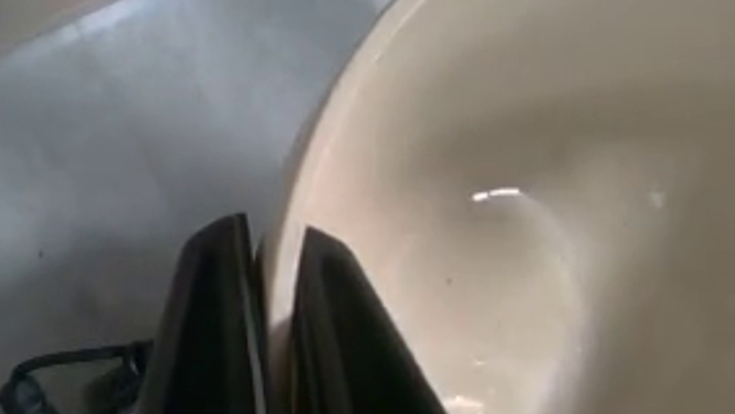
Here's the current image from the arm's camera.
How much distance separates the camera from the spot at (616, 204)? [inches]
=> Approximately 7.4 in.
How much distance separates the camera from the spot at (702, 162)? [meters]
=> The depth is 0.185 m.
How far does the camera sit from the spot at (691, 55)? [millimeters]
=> The depth is 172 mm.
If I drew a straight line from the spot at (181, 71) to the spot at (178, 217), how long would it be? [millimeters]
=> Best guess: 127 mm.
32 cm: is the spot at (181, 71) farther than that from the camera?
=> Yes.
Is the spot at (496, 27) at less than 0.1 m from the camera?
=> No.
